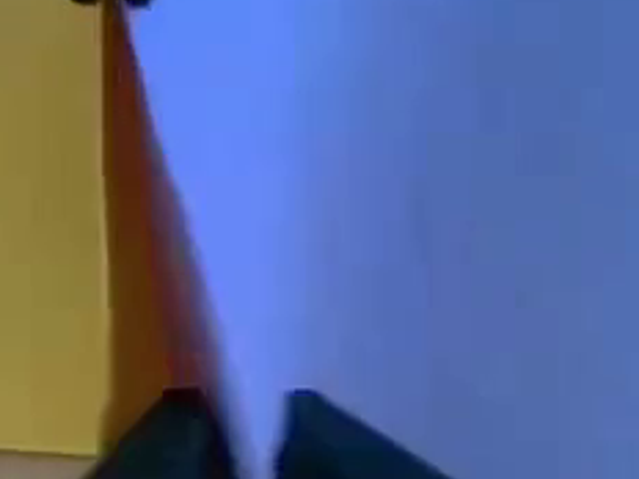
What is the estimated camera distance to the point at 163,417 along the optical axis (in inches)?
3.61

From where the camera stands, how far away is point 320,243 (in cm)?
15.3

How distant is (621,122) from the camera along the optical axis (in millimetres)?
163

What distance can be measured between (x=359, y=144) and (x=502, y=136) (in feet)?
0.080

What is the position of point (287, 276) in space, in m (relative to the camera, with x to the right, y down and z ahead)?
(-0.006, 0.006, 0.151)

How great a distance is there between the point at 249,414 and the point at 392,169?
0.049 meters

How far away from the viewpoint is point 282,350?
0.146 metres

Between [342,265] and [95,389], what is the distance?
4.6 cm

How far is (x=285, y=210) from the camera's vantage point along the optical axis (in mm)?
155

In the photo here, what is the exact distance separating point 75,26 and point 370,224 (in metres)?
0.070

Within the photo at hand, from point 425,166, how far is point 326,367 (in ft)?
0.130

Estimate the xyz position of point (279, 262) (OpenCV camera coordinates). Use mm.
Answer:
(-7, 4, 152)

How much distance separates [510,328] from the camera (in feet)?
0.489

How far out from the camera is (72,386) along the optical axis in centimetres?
14.4

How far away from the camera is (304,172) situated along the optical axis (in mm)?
158

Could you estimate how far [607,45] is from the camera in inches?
6.66

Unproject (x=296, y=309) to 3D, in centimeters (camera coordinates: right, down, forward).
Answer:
(-0.4, 1.2, 14.8)

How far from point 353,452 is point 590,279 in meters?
0.078
